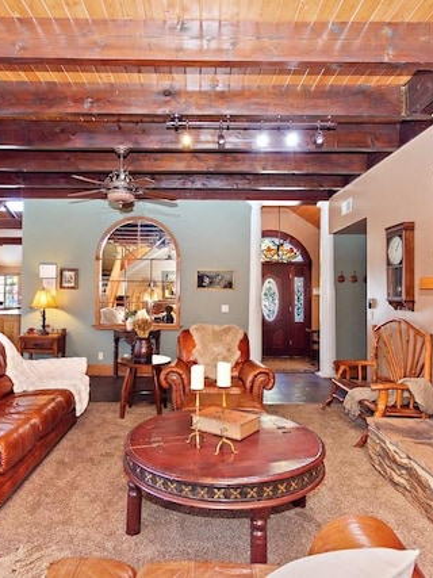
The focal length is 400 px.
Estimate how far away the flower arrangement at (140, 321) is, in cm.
452.7
